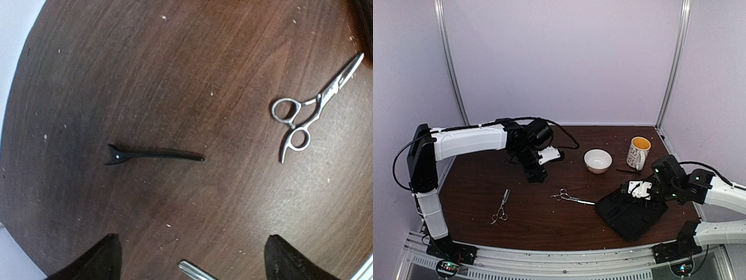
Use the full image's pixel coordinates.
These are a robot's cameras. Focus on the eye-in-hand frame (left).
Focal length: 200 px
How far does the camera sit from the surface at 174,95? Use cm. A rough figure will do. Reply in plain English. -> The camera is separated from the surface at 174,95 by 21 cm.
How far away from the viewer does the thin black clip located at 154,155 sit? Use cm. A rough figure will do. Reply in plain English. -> From the viewpoint of this photo, the thin black clip located at 154,155 is 22 cm away.
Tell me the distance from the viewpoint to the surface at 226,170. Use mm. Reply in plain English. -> From the lens, the surface at 226,170 is about 204 mm away.
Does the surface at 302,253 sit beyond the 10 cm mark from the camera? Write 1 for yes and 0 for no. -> 1
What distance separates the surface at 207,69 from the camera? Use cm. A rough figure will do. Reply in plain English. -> The estimated depth of the surface at 207,69 from the camera is 20 cm.
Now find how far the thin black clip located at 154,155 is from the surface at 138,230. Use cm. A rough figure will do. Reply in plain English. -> The Euclidean distance from the surface at 138,230 to the thin black clip located at 154,155 measures 11 cm.
